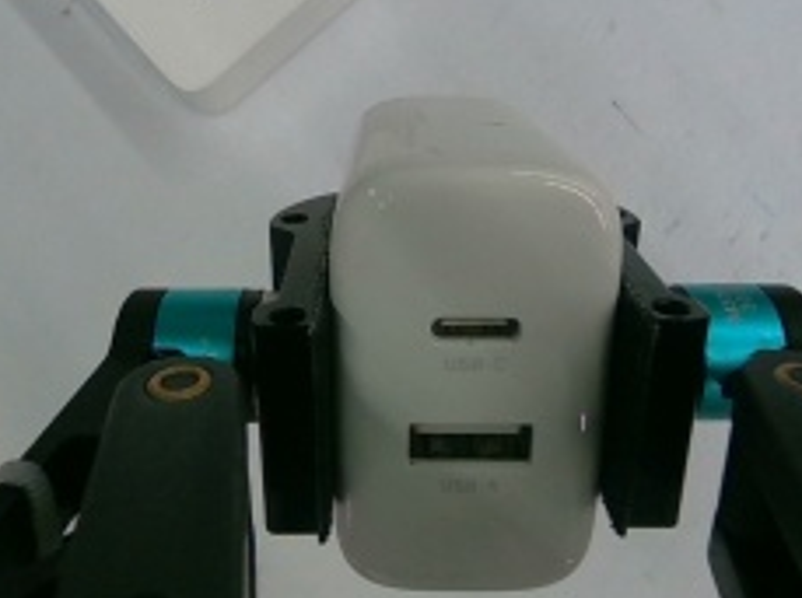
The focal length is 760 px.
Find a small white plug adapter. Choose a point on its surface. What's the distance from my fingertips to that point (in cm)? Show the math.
Where the fingertips would meet: pixel (426, 256), depth: about 11.2 cm
Small white plug adapter: pixel (478, 243), depth: about 7.9 cm
Ahead = object depth - fingertip depth = 7.9 - 11.2 = -3.3 cm
Right of the fingertips: about 0.3 cm
Down from the fingertips: about -0.3 cm
Distance = sqrt(ahead^2 + right^2 + down^2) = sqrt((-3.3)^2 + 0.3^2 + (-0.3)^2) = 3.3 cm
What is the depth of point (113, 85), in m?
0.26
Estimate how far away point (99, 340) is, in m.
0.25
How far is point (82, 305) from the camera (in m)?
0.25
